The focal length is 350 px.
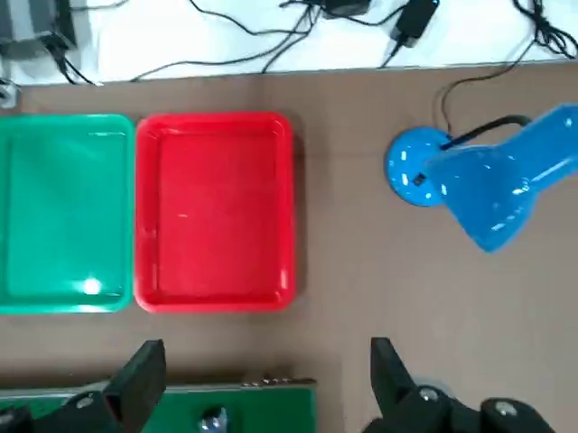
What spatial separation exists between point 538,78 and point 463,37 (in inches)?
6.04

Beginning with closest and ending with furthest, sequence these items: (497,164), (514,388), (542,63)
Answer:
(497,164), (514,388), (542,63)

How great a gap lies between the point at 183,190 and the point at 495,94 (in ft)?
1.909

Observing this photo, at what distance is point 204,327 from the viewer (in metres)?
0.594

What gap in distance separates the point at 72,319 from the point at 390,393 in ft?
2.114

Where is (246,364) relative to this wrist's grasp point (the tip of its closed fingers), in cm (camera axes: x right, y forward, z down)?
(-6.6, 43.3, 19.4)

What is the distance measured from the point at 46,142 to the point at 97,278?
0.851 ft

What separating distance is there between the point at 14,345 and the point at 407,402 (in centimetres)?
72.7

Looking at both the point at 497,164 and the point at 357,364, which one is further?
the point at 357,364

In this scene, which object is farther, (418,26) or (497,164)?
(418,26)

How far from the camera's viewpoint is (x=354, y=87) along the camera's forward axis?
0.625 metres

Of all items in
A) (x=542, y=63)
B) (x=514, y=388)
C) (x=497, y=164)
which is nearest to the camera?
(x=497, y=164)

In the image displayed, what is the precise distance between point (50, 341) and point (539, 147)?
740 millimetres

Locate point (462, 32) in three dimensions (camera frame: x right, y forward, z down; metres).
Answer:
(0.315, 0.633, -0.339)

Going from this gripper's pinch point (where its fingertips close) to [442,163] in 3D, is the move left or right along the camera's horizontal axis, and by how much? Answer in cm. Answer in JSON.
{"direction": "right", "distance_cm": 14.9}

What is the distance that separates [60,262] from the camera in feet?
1.971

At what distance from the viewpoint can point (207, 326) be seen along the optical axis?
594 millimetres

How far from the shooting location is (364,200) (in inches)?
24.01

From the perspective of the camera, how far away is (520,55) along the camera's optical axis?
630mm

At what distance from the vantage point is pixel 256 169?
24.08 inches

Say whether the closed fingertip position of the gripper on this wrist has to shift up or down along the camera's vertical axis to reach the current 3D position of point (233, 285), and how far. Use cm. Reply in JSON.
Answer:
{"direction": "down", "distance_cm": 6.0}

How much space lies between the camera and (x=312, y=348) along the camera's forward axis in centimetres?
59.1

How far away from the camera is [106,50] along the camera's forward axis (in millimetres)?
633

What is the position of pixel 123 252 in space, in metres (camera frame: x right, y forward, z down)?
(-0.288, 0.601, 0.059)

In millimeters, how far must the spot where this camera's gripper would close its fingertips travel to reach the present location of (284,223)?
429

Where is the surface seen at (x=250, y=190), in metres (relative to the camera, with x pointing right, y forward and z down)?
(-0.069, 0.609, -0.048)
